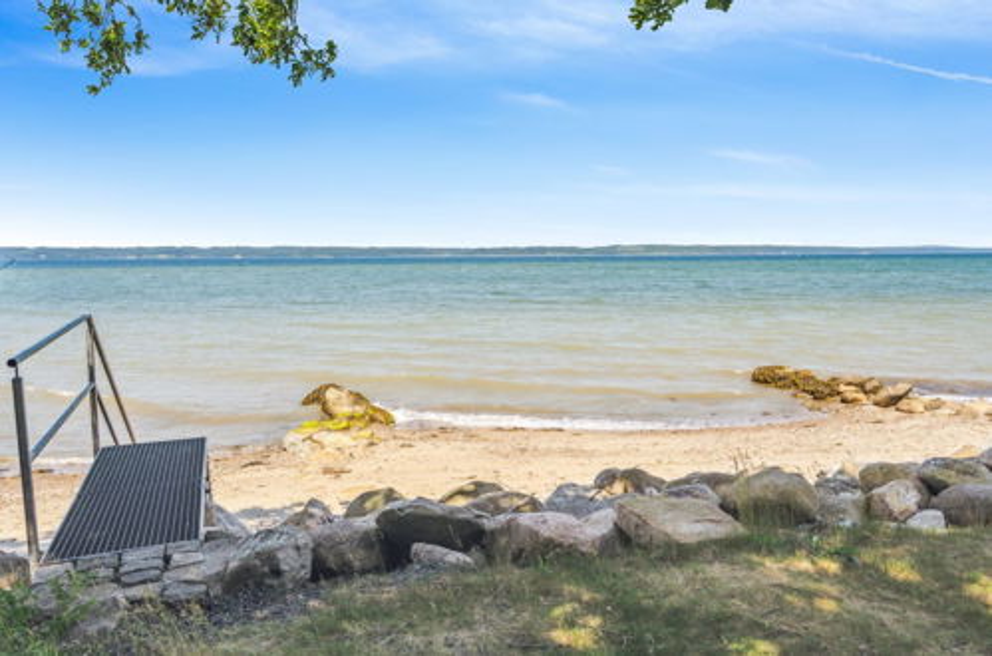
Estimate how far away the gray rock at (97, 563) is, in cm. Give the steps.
Opposite edges: (75, 564), (119, 560)
Real size ≈ 24.7 cm
Size in pixels = sqrt((119 - 75)^2 + (564 - 560)^2) = 44 px
Focal length ≈ 770 px
Distance from the camera = focal length * real size / size in pixels = 770 * 24.7 / 44 = 432.2 cm
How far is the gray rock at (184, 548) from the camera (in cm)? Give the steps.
Opposite edges: (167, 549), (202, 544)
Real size ≈ 20.5 cm
Size in pixels = sqrt((202 - 167)^2 + (549 - 544)^2) = 35 px
Distance from the camera = focal length * real size / size in pixels = 770 * 20.5 / 35 = 451.0 cm
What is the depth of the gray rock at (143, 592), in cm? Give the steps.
Opposite edges: (123, 595), (163, 587)
Real size ≈ 21.0 cm
Size in pixels = sqrt((163 - 123)^2 + (595 - 587)^2) = 41 px
Distance from the camera = focal length * real size / size in pixels = 770 * 21.0 / 41 = 394.4 cm
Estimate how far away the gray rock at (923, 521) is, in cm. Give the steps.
Opposite edges: (904, 524), (947, 524)
Real size ≈ 29.9 cm
Size in pixels = 947 - 904 = 43 px
Distance from the camera = focal length * real size / size in pixels = 770 * 29.9 / 43 = 535.4 cm
